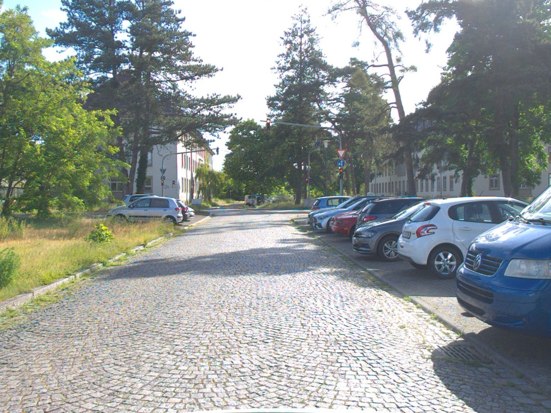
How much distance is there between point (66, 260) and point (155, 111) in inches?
1400

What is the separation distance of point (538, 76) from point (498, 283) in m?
24.6

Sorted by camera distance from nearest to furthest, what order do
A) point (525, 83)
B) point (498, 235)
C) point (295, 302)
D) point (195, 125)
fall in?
point (498, 235), point (295, 302), point (525, 83), point (195, 125)

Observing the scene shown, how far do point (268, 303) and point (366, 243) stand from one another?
6361mm

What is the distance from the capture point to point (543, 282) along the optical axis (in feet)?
17.4

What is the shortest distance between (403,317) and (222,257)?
703cm

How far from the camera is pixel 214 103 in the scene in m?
48.9

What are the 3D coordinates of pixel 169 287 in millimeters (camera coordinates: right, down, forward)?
(-1771, 1292, 9258)

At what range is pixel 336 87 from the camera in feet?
222

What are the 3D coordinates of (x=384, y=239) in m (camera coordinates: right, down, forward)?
(2.65, 0.76, 13.55)

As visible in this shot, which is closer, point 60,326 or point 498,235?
point 498,235

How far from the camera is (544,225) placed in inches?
227

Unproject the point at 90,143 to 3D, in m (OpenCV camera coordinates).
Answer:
(-8.49, -2.75, 25.34)

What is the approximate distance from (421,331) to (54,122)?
2336cm

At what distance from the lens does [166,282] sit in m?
10.1

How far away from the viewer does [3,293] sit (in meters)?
8.26

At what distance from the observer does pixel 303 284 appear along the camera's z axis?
9.60 metres

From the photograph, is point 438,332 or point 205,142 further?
point 205,142

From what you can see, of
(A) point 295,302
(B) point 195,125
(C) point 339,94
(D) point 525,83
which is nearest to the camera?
(A) point 295,302

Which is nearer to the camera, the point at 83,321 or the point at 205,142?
the point at 83,321

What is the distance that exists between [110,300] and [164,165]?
69.8 m

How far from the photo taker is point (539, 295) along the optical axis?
528cm

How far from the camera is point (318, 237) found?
21.7 m
